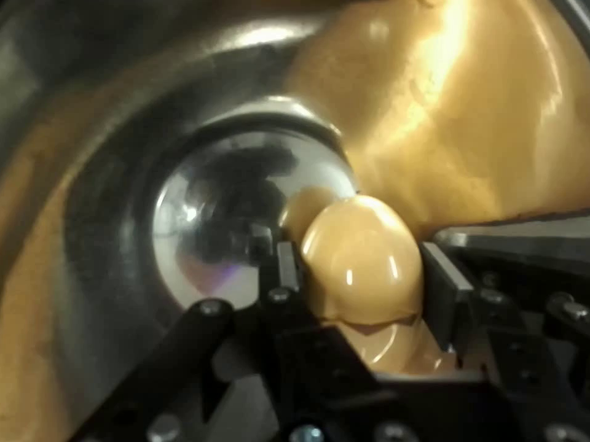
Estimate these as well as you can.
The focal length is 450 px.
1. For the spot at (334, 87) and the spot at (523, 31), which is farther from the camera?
the spot at (334, 87)
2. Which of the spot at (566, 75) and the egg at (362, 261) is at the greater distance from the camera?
the egg at (362, 261)
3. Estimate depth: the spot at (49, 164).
12.2 cm
